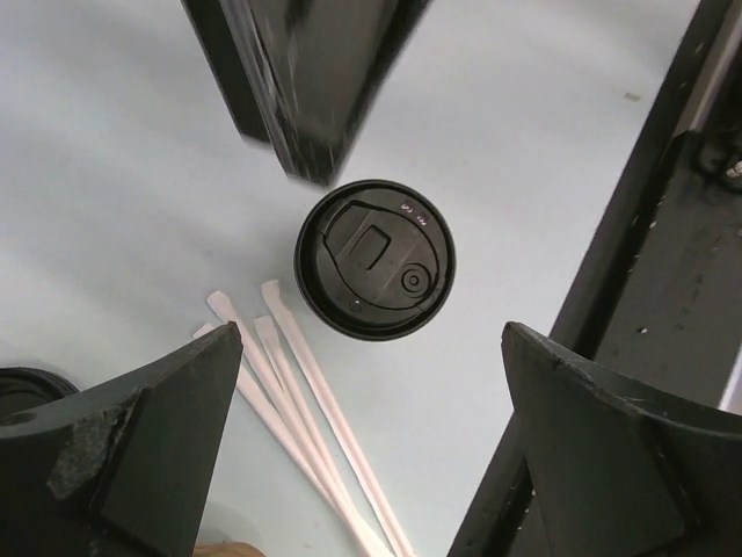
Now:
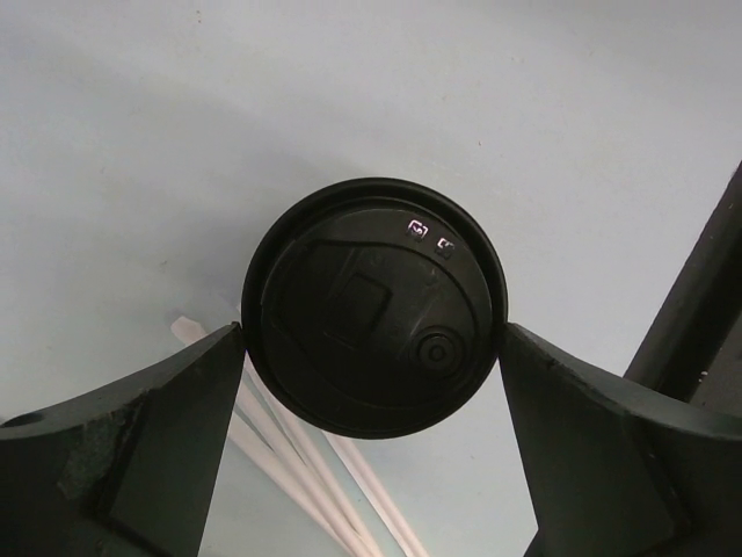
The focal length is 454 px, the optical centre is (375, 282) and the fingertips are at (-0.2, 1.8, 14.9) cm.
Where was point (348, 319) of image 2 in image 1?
[362, 252]
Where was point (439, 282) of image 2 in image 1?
[418, 237]
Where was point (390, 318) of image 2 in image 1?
[388, 255]
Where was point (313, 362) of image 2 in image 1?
[339, 277]
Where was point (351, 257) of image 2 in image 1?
[370, 214]
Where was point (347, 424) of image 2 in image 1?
[358, 322]
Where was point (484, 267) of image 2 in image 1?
[443, 232]
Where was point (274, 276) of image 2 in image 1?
[327, 217]
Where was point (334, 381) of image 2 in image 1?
[352, 290]
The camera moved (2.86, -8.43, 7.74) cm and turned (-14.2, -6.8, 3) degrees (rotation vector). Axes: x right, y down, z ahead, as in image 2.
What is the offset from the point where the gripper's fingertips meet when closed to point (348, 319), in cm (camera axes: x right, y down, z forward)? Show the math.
Match in image 1: (362, 252)
Lens distortion: small
Without the rotation = (362, 252) rotated by (14.2, 6.8, -3) degrees = (412, 134)
Shift in y = 134 - 319 = -185 px
Pixels from centre = 134 - 282 = -148 px
Depth = (focal length · move down - pixels from centre · move ahead) / shift = (454 · (-8.43) - (-148) · 7.74) / (-185) = (-3827.22 - (-1145.52)) / (-185) = -2681.7 / (-185) = 14.5 cm
Right of the camera = (x - centre x) · depth / focal length = (348 - 375) · 14.5 / 454 = -0.9 cm
Down from the camera = (y - centre y) · depth / focal length = (319 - 282) · 14.5 / 454 = 1.2 cm
From the fingertips = (right, down, depth) - fingertips = (-0.9, 1.2, 14.5) - (-0.2, 1.8, 14.9) = (-0.7, -0.6, -0.4) cm
If I closed now, would that point be between the fingertips? yes
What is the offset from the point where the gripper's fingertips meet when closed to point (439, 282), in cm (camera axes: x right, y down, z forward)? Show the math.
Match in image 1: (418, 237)
Lens distortion: small
Without the rotation = (418, 237) rotated by (14.2, 6.8, -3) degrees = (472, 112)
Shift in y = 112 - 282 = -170 px
Pixels from centre = 112 - 282 = -170 px
Depth = (focal length · move down - pixels from centre · move ahead) / shift = (454 · (-8.43) - (-170) · 7.74) / (-170) = (-3827.22 - (-1315.8)) / (-170) = -2511.42 / (-170) = 14.8 cm
Right of the camera = (x - centre x) · depth / focal length = (439 - 375) · 14.8 / 454 = 2.1 cm
Down from the camera = (y - centre y) · depth / focal length = (282 - 282) · 14.8 / 454 = 0.0 cm
From the fingertips = (right, down, depth) - fingertips = (2.1, 0.0, 14.8) - (-0.2, 1.8, 14.9) = (2.3, -1.8, -0.1) cm
If I closed now, would that point be between the fingertips? maybe
